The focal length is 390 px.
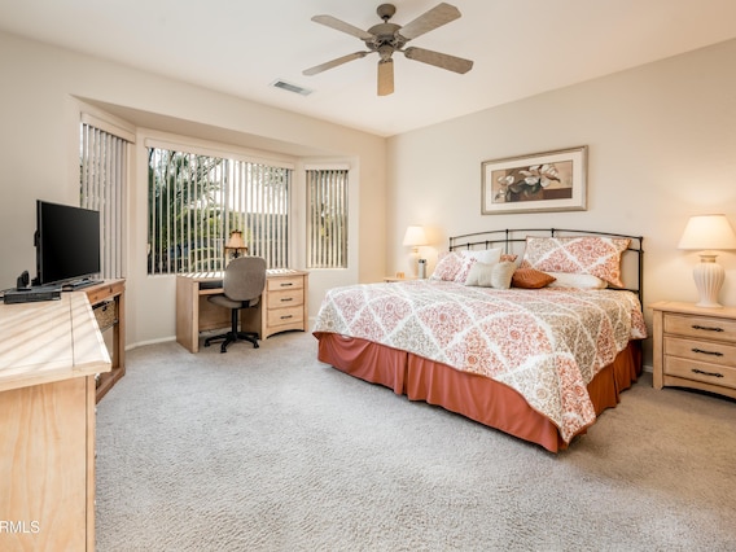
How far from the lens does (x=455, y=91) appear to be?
4.07 m

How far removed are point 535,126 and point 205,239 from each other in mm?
4000

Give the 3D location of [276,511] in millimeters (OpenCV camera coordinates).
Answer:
(-388, 996, 1631)

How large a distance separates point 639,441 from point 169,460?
260 centimetres

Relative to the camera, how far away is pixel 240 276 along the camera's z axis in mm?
3906

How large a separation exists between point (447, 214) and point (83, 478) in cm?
462

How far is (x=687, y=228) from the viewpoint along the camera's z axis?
3.07 m

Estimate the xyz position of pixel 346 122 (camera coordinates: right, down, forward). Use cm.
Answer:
(-29, -203, 511)

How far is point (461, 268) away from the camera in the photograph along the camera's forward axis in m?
4.12

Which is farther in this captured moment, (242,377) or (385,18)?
(242,377)

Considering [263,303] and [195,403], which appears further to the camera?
[263,303]

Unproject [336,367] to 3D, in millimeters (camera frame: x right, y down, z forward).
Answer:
(-286, 818, 3455)

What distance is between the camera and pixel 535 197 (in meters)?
4.19

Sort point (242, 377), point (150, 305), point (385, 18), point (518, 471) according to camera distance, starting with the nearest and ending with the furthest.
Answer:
point (518, 471) < point (385, 18) < point (242, 377) < point (150, 305)

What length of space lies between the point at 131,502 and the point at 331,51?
3.39 metres

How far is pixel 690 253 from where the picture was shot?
10.8 feet

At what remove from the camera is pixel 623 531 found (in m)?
1.53

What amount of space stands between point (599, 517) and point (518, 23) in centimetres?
307

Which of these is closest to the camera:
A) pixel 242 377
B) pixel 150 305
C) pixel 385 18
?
pixel 385 18

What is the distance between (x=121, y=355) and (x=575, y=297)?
3.71 m

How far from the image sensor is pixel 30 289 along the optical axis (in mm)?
2226

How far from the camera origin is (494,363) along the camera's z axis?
225 centimetres

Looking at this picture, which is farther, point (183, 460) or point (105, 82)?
point (105, 82)
